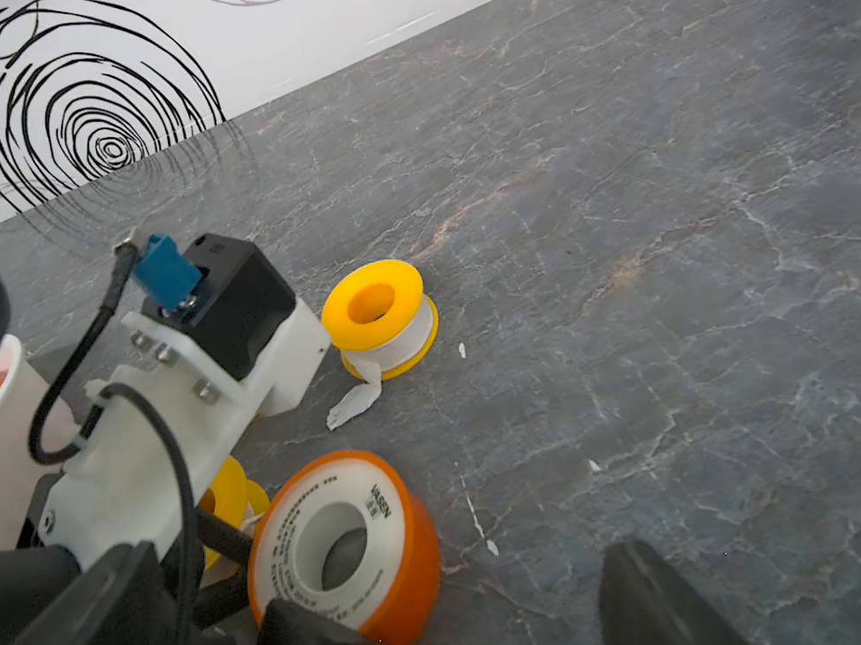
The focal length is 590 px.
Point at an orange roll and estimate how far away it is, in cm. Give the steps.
Location: (375, 493)
Edge pixels: (260, 523), (441, 565)
Apparent size = sqrt((441 - 260)^2 + (565 - 523)^2) = 186 px
Real size: about 7.4 cm
Depth = focal length * real size / apparent size = 590 * 7.4 / 186 = 23.5 cm
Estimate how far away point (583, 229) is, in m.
0.313
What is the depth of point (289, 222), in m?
0.445
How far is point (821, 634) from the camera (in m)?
0.167
